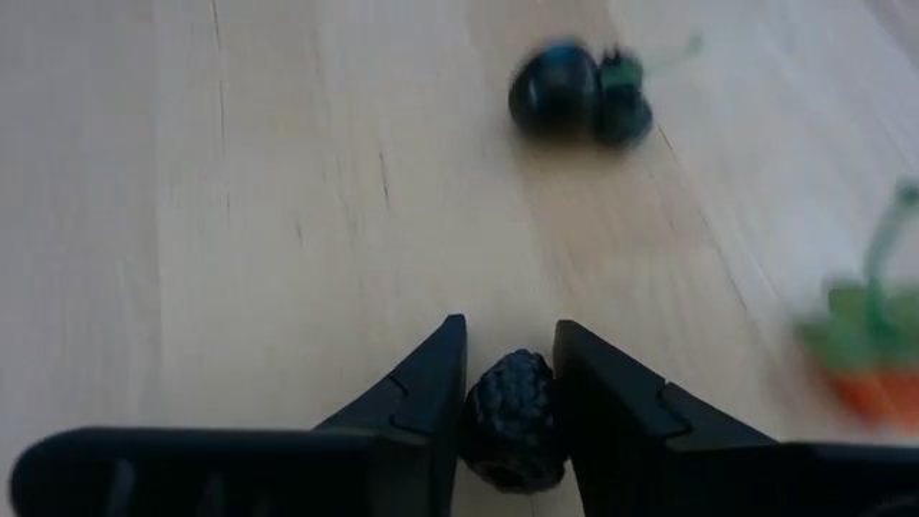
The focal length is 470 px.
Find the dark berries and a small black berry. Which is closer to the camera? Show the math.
Dark berries: at (576, 94), depth: about 11.3 cm
Small black berry: at (506, 417), depth: about 8.1 cm
Comparison: 8.1 < 11.3
Closer: small black berry
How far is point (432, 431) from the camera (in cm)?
6.3
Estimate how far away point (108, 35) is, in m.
0.128
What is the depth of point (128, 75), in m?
0.124
